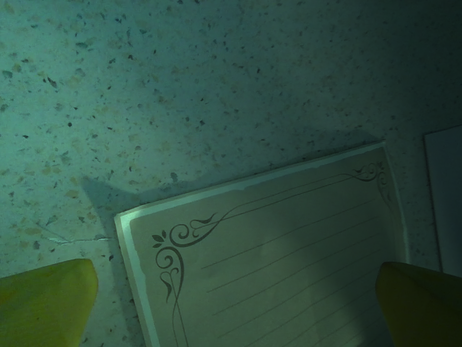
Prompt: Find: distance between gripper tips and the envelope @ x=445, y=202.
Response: about 229mm

